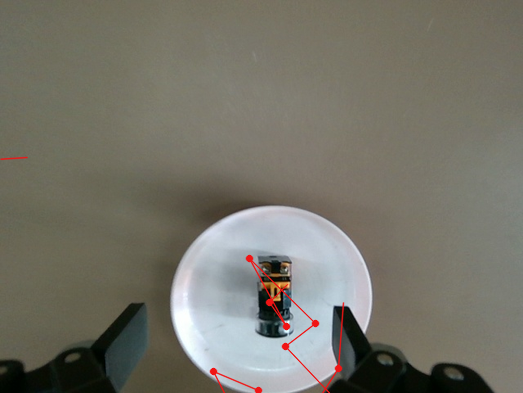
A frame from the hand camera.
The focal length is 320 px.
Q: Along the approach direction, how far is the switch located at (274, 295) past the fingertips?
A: 0.103 meters
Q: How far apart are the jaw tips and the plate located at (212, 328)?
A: 0.164 meters
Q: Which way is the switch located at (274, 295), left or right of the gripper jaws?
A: Right
